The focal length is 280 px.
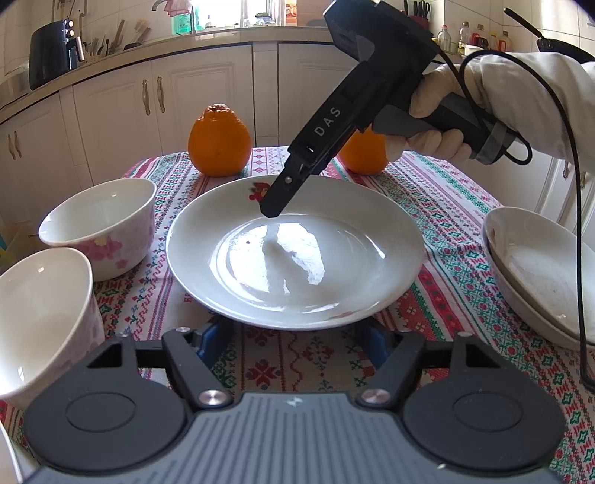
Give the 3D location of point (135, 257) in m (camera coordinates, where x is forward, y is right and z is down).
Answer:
(0.182, -0.119, 0.005)

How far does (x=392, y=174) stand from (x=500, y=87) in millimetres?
229

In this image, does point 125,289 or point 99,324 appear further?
point 125,289

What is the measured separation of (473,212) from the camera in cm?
28.8

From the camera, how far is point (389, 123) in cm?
18.9

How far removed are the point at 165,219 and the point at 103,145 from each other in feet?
3.18

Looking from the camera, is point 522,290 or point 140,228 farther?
point 140,228

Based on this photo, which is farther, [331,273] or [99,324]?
[331,273]

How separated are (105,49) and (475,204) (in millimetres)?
1687

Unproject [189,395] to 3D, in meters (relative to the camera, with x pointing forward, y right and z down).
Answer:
(0.061, -0.027, 0.037)

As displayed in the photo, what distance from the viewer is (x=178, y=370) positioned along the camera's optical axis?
0.07 metres

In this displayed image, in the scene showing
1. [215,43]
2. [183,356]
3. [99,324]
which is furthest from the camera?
[215,43]

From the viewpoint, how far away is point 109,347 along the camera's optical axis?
0.08m

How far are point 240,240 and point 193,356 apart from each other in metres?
0.14

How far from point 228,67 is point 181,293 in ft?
2.97

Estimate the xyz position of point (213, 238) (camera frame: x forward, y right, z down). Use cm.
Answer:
(19.9, -6.0, -0.8)

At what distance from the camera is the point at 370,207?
0.722 feet

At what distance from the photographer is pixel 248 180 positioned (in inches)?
9.20

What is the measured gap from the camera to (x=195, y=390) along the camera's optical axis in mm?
61

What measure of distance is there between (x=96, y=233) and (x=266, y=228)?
13.0cm

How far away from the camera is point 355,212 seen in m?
0.23

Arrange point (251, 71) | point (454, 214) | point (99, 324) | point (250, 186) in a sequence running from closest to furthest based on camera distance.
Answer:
point (99, 324) < point (250, 186) < point (454, 214) < point (251, 71)

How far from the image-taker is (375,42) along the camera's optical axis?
0.485 ft
